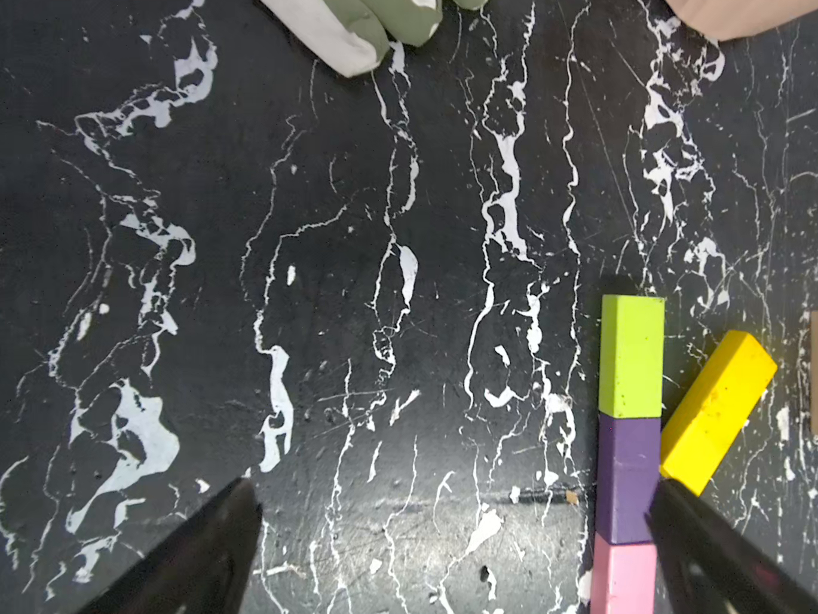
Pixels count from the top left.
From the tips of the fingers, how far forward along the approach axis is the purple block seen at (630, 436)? 9.0 cm more.
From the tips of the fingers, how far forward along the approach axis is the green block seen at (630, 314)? 12.0 cm more.
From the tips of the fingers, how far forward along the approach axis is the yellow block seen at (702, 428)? 10.1 cm more.
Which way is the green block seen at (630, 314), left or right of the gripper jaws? Right, no doubt.
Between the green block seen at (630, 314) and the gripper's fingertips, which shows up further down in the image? The gripper's fingertips are further down in the image.
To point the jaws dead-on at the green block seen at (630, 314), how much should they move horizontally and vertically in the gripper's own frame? Aligning the claw with the green block seen at (630, 314) in the gripper's frame takes 9.0 cm to the right and 2.6 cm down.
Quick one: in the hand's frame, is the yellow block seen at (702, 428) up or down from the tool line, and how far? The gripper should go 8.4 cm down.
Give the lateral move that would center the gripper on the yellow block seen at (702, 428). 13.4 cm to the right or so.
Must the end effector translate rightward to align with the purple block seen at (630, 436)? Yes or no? yes
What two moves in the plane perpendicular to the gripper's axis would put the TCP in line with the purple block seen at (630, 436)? Move the gripper 8.9 cm to the right and 7.8 cm down.
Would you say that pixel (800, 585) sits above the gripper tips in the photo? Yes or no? No.
